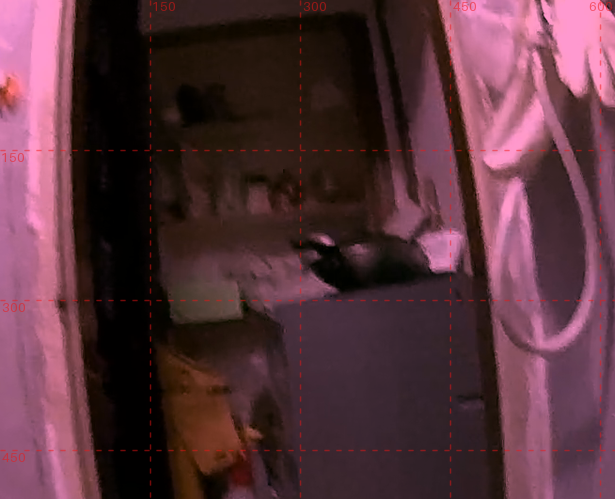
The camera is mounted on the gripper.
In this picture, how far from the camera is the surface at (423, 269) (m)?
1.46
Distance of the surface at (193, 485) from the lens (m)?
1.63
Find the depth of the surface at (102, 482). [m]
0.82
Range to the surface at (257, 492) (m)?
1.62
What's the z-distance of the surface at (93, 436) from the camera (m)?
0.83
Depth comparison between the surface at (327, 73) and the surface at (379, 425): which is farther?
surface at (327, 73)
